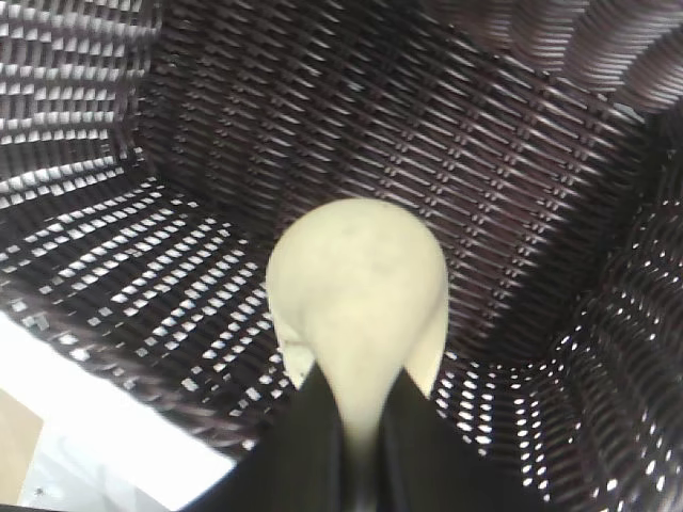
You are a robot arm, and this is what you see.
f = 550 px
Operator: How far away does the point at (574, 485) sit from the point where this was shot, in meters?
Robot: Roughly 0.184 m.
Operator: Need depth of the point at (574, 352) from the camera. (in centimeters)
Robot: Roughly 22.1 cm.
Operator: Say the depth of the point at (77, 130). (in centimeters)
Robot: Roughly 24.5 cm.
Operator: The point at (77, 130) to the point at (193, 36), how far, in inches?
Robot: Roughly 2.6 in.
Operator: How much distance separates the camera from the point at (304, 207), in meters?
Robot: Roughly 0.248 m.
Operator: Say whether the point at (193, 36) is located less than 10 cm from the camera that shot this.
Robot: No.
